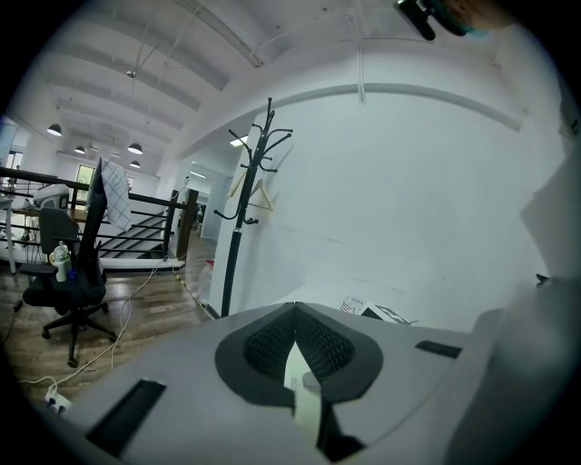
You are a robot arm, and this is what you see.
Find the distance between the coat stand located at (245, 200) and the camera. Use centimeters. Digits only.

71.7

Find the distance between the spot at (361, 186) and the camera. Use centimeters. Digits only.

65.0

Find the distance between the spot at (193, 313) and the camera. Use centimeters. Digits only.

109.7

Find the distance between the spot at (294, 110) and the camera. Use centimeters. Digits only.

93.4

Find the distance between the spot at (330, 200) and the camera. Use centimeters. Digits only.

72.7

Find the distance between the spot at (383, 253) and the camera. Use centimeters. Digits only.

57.3

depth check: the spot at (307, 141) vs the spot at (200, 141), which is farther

spot at (200, 141)

